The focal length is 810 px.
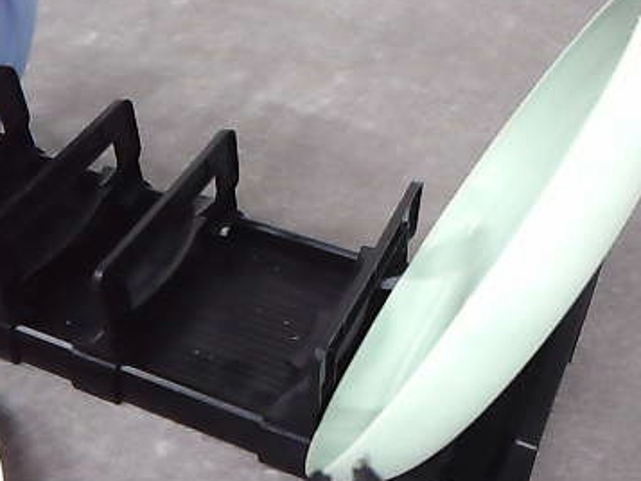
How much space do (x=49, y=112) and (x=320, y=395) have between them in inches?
11.83

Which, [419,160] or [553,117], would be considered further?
[419,160]

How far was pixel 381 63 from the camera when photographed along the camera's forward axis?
547 mm

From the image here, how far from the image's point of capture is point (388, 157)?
1.567 ft

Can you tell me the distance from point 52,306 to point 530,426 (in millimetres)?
233

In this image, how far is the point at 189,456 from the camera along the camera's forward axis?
337mm

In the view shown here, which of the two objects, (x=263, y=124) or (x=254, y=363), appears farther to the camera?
(x=263, y=124)

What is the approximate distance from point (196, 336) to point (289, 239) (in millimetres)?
68

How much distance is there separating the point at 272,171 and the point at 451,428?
279 millimetres

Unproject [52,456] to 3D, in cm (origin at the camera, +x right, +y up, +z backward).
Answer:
(-11.2, -9.1, -33.9)

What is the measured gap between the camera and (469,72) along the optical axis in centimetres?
53.8

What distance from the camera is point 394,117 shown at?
0.505 meters

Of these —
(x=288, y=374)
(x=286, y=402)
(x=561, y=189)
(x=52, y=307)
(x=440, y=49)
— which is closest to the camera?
(x=561, y=189)

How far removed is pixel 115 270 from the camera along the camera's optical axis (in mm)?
321

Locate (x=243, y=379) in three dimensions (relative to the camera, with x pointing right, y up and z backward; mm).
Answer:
(-34, -62, -358)

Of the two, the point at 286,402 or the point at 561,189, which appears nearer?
the point at 561,189

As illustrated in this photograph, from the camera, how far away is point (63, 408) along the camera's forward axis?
356 millimetres

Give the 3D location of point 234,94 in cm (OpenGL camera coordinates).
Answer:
(-5.5, 9.3, -52.7)

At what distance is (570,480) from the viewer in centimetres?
32.3

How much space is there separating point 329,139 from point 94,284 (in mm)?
216

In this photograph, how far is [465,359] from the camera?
0.198 m

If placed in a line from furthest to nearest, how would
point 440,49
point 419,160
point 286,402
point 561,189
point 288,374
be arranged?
point 440,49
point 419,160
point 288,374
point 286,402
point 561,189

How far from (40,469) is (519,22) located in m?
0.433
